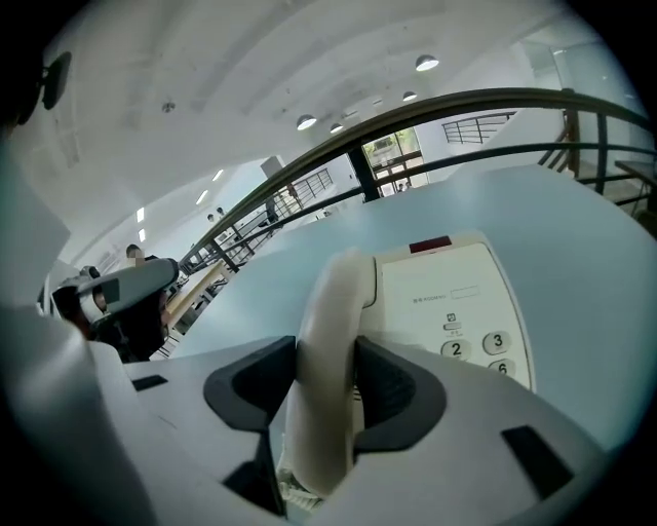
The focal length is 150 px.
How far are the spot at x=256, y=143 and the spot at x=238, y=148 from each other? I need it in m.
0.67 metres
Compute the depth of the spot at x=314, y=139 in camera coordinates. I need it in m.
5.72 metres
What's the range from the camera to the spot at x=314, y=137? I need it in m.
5.64 metres
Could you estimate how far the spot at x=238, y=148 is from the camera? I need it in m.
3.38 metres
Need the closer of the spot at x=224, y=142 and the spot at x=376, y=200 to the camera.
The spot at x=376, y=200
